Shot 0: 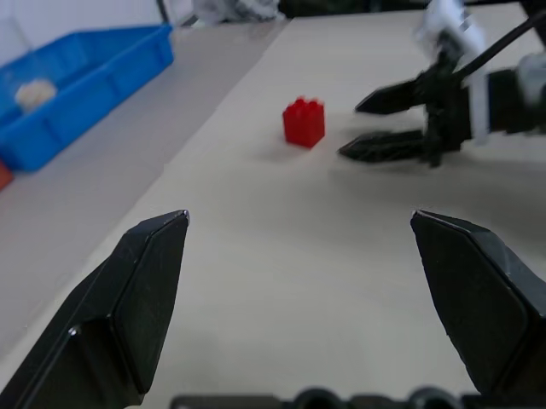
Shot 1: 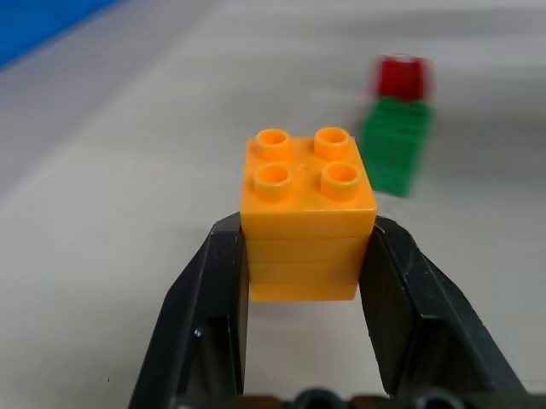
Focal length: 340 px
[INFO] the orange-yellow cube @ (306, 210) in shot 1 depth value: 8 centimeters
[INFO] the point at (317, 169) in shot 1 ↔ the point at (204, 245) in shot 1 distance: 3 centimeters
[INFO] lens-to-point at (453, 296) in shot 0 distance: 8 centimeters
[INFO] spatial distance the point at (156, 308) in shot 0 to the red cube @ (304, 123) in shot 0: 28 centimeters
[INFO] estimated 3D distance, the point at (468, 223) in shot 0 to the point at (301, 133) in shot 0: 27 centimeters
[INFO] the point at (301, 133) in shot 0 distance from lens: 34 centimeters
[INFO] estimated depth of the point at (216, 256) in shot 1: 7 centimeters
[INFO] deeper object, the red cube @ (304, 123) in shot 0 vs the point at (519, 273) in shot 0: the red cube @ (304, 123) in shot 0
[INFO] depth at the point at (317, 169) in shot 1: 9 centimeters
